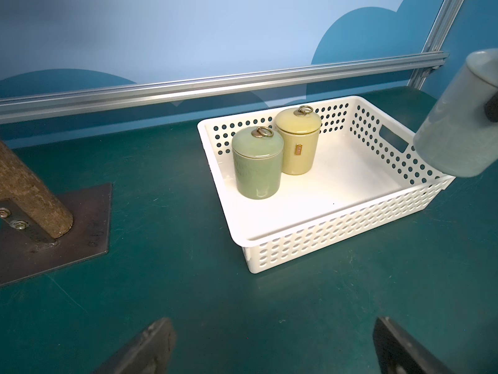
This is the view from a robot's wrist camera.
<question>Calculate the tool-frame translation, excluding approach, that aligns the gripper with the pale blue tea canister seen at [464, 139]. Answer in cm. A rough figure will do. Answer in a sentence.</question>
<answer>In the tool frame, pointing the fingers straight at the pale blue tea canister seen at [464, 139] calls for a shift of 18 cm right and 5 cm up.</answer>
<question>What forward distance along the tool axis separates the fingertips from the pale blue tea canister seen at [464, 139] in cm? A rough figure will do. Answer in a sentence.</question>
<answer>Ignoring sideways offset, the pale blue tea canister seen at [464, 139] is ahead of the fingertips along the gripper's pointing direction by 14 cm.</answer>
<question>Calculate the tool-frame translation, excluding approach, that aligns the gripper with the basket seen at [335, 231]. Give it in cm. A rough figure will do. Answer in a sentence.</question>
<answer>The sideways and vertical offset from the gripper's axis to the basket seen at [335, 231] is 8 cm right and 6 cm down.</answer>
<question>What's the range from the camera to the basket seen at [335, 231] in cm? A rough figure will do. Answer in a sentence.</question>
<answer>Measured from the camera, the basket seen at [335, 231] is 27 cm away.</answer>
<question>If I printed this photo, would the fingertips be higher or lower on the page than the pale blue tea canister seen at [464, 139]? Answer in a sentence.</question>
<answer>In the photo, the fingertips appear lower than the pale blue tea canister seen at [464, 139].</answer>
